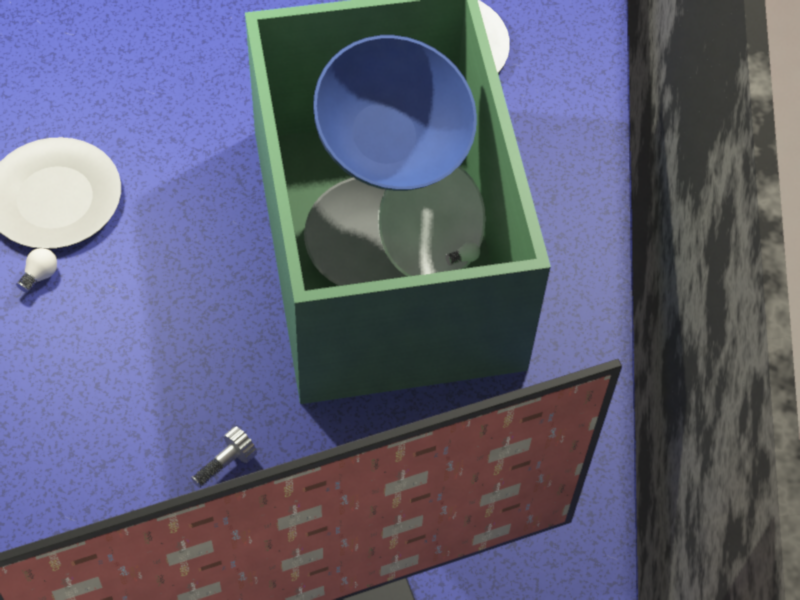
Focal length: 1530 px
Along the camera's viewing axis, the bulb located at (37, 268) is six feet out.
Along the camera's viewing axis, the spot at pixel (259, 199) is six feet out.
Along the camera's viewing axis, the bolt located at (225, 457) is five feet out.
